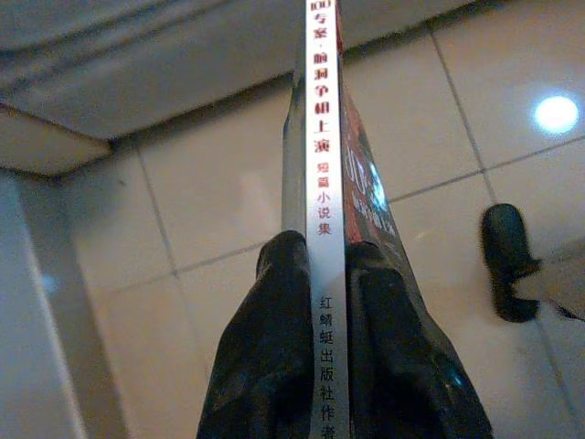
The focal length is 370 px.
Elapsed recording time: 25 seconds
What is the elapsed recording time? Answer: 25 seconds
Give me the depth of the spot at [98, 285]. I need it in metres. Answer: 0.706 m
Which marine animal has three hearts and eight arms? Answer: The octopus
Depth of the thin book at [325, 137] from the viewer, in metres? Answer: 0.097 m
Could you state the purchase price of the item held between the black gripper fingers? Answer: The purchase price cannot be determined from the photo.
Please identify which of the spot at [439, 193] and the spot at [272, 347] is nearest the camera. Answer: the spot at [272, 347]
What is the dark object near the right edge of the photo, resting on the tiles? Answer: A dark shoe or sandal
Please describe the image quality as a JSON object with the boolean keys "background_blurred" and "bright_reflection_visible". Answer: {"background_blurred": true, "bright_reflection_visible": true}
